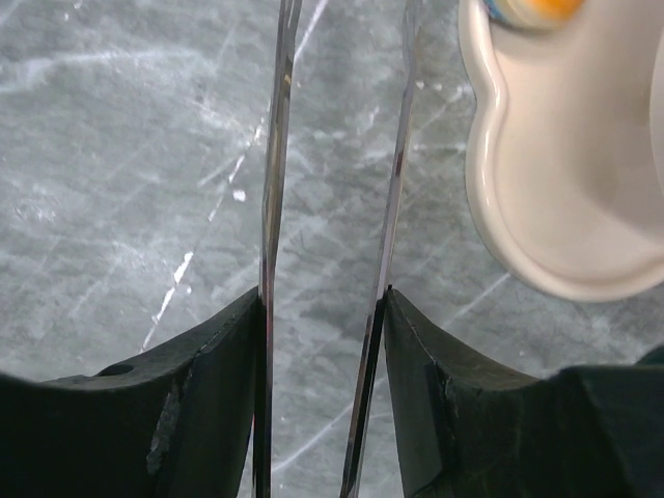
| farther object (pixel (430, 457) | pixel (505, 222)) | Pixel (505, 222). |
| lens-to-pixel (418, 448) distance | 8.0 cm. |
| depth to pixel (97, 200) | 22.0 cm. |
| pixel (554, 192) distance from lens | 24.8 cm. |
